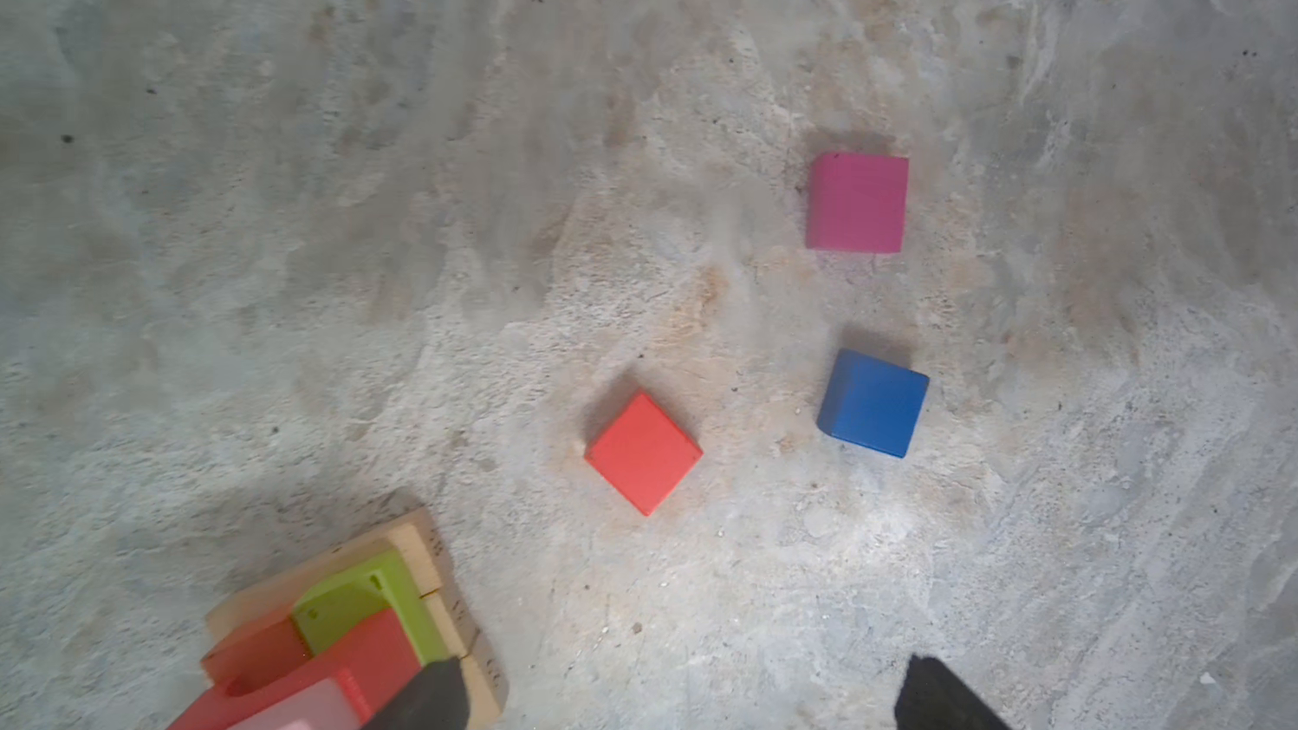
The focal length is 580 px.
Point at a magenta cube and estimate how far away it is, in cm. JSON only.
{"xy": [859, 185], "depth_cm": 19.7}
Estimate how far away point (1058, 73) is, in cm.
21.5
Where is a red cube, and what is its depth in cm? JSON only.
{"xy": [645, 453], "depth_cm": 20.0}
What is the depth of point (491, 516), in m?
0.212
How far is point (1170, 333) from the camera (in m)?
0.231
